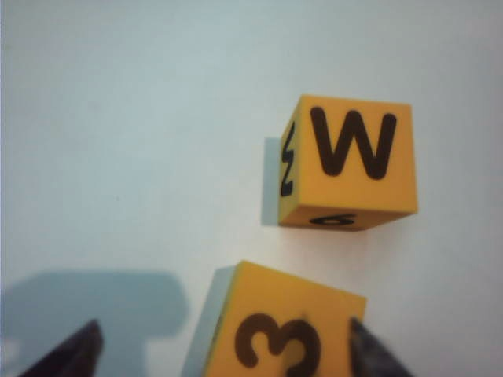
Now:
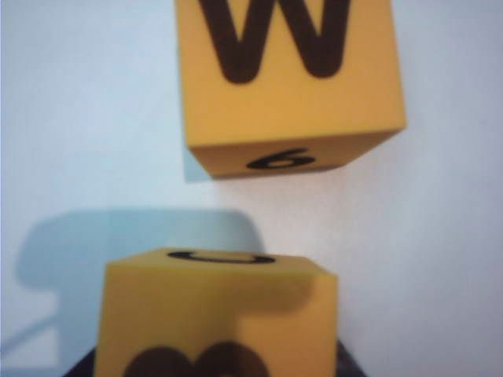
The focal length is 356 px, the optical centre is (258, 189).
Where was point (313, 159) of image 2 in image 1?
[352, 222]
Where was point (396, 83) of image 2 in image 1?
[412, 189]
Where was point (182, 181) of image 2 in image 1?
[259, 224]
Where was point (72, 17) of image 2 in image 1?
[202, 107]
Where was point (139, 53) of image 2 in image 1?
[242, 137]
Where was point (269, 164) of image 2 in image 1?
[324, 221]
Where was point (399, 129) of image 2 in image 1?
[412, 213]
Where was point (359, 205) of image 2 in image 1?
[373, 258]
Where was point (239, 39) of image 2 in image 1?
[333, 153]
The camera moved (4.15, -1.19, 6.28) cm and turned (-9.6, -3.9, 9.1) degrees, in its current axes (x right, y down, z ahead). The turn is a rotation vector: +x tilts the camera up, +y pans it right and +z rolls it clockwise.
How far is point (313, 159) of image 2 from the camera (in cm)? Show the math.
In image 1: (352, 222)
Lens distortion: small
With the camera's turn undone = (352, 222) rotated by (9.6, 3.9, -9.1) degrees = (378, 145)
Parallax in x = 378 - 313 = 65 px
Pixels from centre = 378 - 258 = 120 px
Depth = (focal length × move right - pixels from centre × move ahead) / parallax = (356 × 4.15 - 120 × 6.28) / 65 = (1477.4 - 753.6) / 65 = 723.8 / 65 = 11.1 cm
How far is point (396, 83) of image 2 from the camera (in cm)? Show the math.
In image 1: (412, 189)
Lens distortion: small
With the camera's turn undone = (412, 189) rotated by (9.6, 3.9, -9.1) degrees = (438, 100)
Parallax in x = 438 - 396 = 42 px
Pixels from centre = 438 - 258 = 180 px
Depth = (focal length × move right - pixels from centre × move ahead) / parallax = (356 × 4.15 - 180 × 6.28) / 42 = (1477.4 - 1130.4) / 42 = 347 / 42 = 8.3 cm
